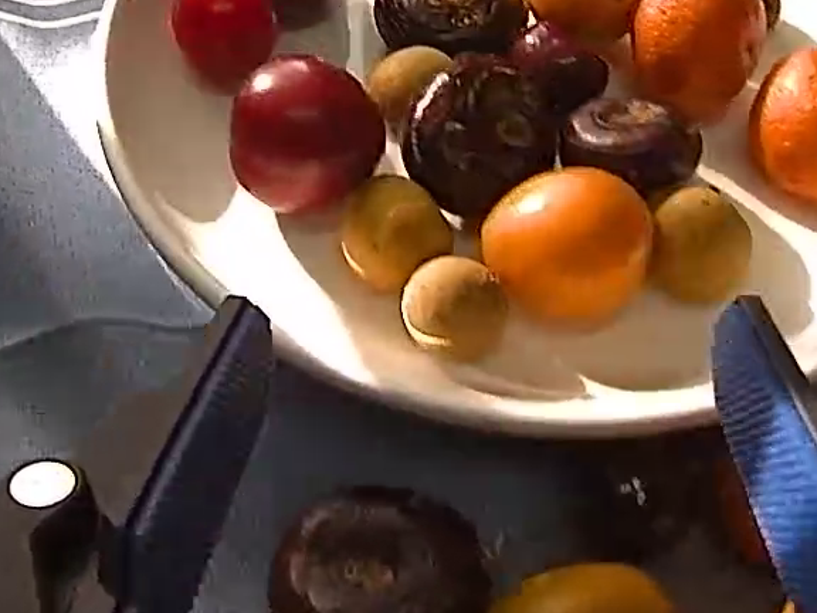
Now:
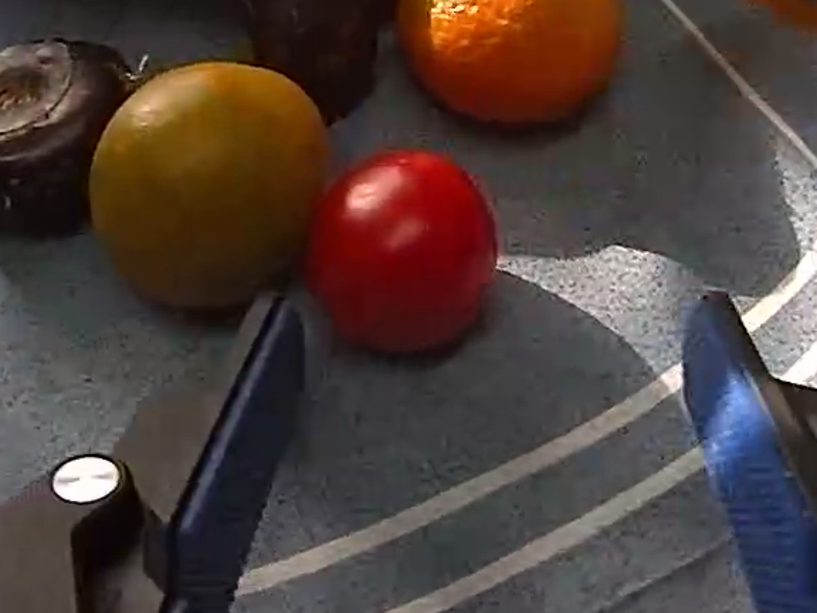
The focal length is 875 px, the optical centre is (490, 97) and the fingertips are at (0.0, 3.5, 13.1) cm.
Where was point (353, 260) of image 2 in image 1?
out of view
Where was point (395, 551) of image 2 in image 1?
out of view
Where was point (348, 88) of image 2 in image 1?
[669, 540]
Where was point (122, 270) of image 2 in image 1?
out of view
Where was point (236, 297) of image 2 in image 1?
out of view
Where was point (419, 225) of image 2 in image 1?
out of view
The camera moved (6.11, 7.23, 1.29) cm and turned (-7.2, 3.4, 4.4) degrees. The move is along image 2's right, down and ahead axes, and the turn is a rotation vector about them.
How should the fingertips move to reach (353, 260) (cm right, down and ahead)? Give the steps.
In image 1: out of view, so can't triangulate
Estimated depth ≈ 12.4 cm
Right of the camera = (x - centre x) × depth / focal length = (353 - 490) × 12.4 / 875 = -1.9 cm
Down from the camera = (y - centre y) × depth / focal length = (260 - 97) × 12.4 / 875 = 2.3 cm
Offset = (right, down, depth) - fingertips = (-1.9, 2.3, 12.4) - (0.0, 3.5, 13.1) = (-1.9, -1.2, -0.7) cm
Between the fingers? maybe
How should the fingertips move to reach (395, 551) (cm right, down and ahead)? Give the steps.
In image 1: out of view, so can't triangulate
Estimated depth ≈ 11.8 cm
Right of the camera ≈ -1.4 cm
Down from the camera ≈ 6.8 cm
Offset = (right, down, depth) - fingertips = (-1.4, 6.8, 11.8) - (0.0, 3.5, 13.1) = (-1.4, 3.3, -1.3) cm
Between the fingers? no
